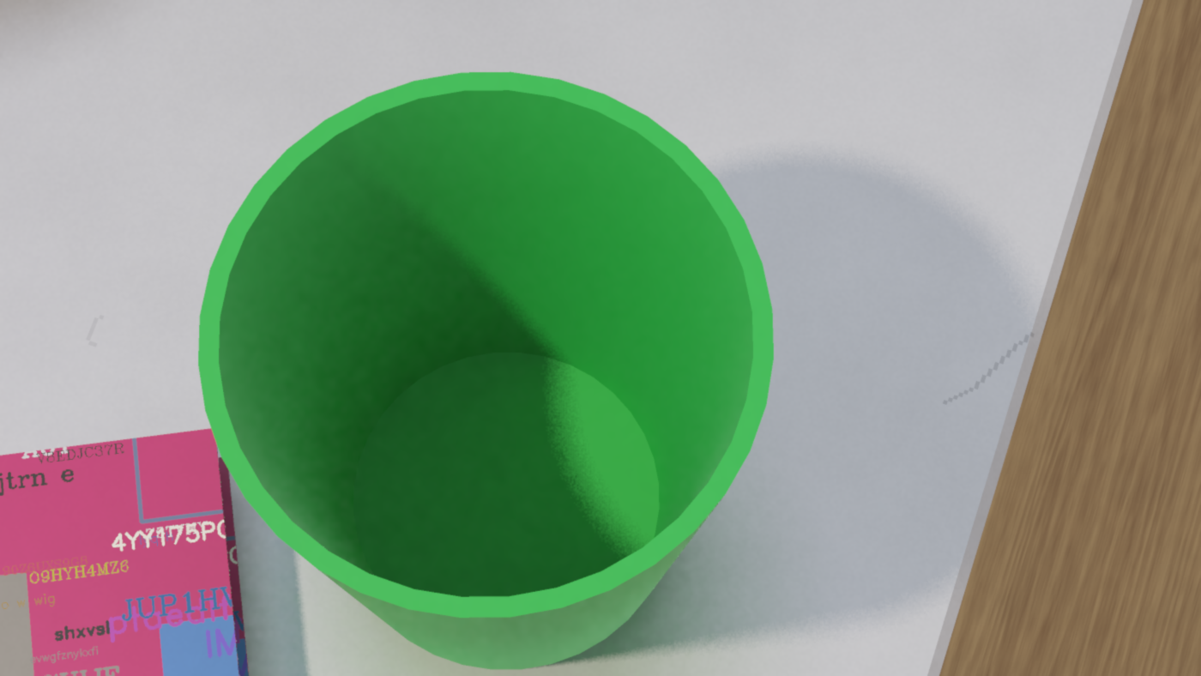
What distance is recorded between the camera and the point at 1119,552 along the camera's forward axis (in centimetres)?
133.7

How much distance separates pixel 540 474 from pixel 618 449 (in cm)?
1.4

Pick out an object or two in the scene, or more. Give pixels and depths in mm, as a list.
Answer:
- cup (487,359): 542 mm

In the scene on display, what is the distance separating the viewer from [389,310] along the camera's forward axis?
20.25 inches

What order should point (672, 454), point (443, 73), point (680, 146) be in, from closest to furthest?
point (680, 146)
point (672, 454)
point (443, 73)

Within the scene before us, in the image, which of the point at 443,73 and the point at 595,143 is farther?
the point at 443,73

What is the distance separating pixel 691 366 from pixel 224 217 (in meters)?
0.10

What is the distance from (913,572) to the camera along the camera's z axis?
0.53 m

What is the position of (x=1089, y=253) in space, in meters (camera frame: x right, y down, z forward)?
(0.218, -0.038, 1.380)

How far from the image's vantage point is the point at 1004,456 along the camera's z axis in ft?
1.78

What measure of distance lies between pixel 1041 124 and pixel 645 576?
151mm

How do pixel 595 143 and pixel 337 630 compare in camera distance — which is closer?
pixel 595 143

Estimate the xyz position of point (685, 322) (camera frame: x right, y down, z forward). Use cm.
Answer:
(1.4, -0.2, 49.2)

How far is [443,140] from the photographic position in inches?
18.73

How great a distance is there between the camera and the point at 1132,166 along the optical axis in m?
1.39

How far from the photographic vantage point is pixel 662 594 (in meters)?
0.53

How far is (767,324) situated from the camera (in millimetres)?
452

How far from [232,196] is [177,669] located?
9.3 cm
